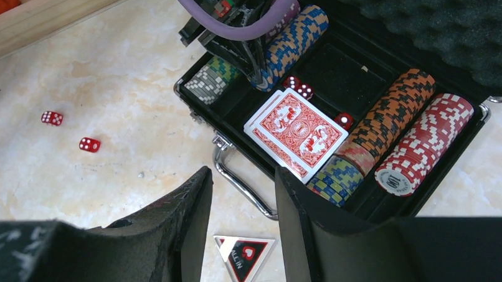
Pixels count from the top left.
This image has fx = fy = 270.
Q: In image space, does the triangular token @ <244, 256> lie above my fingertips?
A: no
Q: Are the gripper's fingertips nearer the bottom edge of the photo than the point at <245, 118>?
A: yes
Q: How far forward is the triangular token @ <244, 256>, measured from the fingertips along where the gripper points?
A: 0.3 inches
